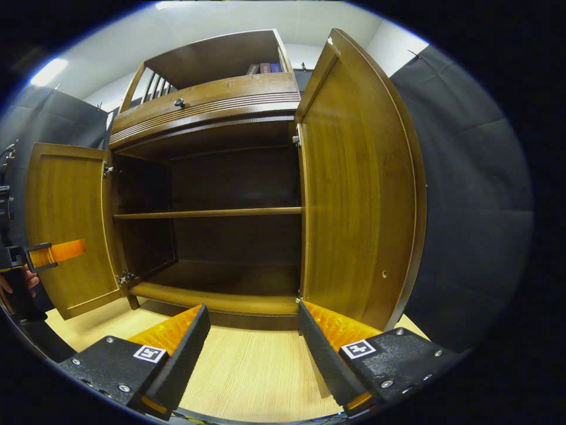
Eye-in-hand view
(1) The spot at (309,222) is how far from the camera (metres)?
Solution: Approx. 0.346 m
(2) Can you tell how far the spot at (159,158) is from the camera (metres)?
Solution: Approx. 0.600 m
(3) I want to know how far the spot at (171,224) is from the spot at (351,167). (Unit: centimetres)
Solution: Approx. 79.9 cm
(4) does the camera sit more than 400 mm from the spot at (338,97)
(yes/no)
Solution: No
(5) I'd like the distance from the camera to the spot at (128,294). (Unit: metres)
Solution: Approx. 0.433 m
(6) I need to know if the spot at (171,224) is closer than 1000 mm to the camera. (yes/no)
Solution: Yes
